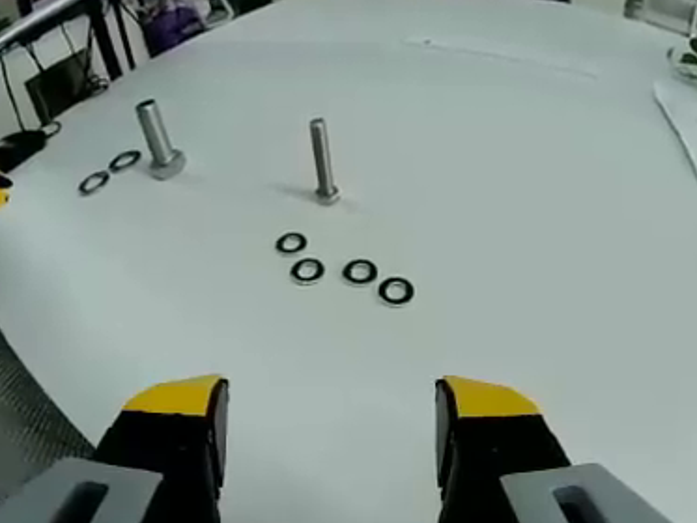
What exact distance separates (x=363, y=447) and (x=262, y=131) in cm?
29.4

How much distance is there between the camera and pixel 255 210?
0.28 metres

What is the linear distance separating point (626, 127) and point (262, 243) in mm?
379

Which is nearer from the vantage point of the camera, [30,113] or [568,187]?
[568,187]

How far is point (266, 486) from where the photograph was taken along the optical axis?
14.9cm

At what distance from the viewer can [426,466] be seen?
15.3cm

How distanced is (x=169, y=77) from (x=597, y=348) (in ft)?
2.02

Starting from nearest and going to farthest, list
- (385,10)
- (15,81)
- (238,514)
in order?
(238,514) → (385,10) → (15,81)

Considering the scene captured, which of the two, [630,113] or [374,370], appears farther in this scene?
[630,113]

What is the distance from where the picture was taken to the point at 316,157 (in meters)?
0.25

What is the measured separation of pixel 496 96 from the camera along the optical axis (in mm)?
373

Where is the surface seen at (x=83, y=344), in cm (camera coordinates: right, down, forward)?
(-16.0, 5.7, 20.0)

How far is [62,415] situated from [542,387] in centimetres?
25.3

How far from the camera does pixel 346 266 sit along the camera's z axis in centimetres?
23.3

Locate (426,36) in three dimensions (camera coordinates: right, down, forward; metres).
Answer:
(0.129, -0.342, 0.530)

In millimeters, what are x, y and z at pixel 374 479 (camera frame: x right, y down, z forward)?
(13, 94, 151)

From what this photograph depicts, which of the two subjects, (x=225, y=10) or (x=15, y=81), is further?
(x=225, y=10)

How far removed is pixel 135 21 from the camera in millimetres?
1730

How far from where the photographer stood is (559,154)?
0.975 feet

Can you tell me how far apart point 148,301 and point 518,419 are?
0.21 m

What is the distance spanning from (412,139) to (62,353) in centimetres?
31.2

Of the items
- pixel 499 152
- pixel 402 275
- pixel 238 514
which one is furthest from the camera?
pixel 499 152

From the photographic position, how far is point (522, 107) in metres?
0.35
